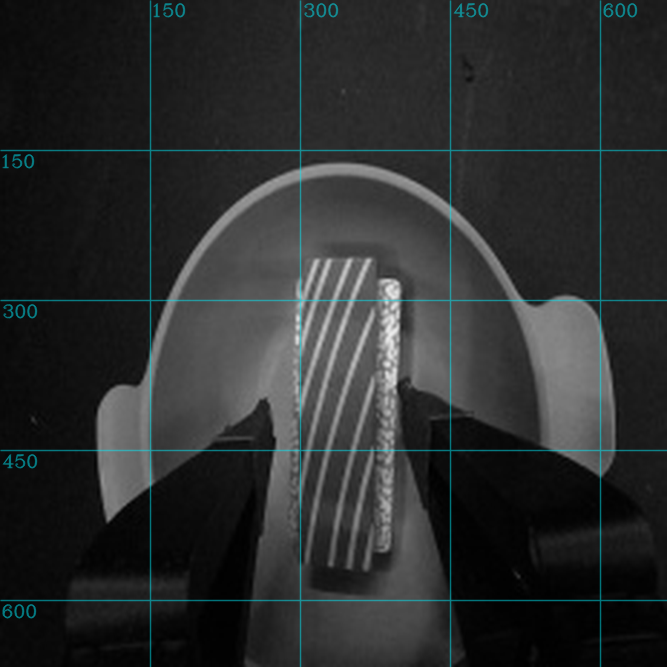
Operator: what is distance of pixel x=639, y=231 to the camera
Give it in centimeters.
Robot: roughly 17.4 cm
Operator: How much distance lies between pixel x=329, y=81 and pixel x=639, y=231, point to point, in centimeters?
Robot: roughly 13.2 cm
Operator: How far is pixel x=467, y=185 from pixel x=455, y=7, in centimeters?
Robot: roughly 5.5 cm
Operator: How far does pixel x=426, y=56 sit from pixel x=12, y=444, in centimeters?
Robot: roughly 24.2 cm
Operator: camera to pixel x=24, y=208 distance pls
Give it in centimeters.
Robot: roughly 22.0 cm
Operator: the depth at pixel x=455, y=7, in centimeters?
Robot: roughly 18.5 cm
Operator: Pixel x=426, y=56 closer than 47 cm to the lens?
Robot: yes
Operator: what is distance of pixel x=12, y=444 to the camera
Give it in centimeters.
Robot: roughly 22.5 cm
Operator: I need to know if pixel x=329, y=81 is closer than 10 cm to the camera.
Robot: no
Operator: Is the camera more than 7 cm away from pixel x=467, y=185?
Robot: yes
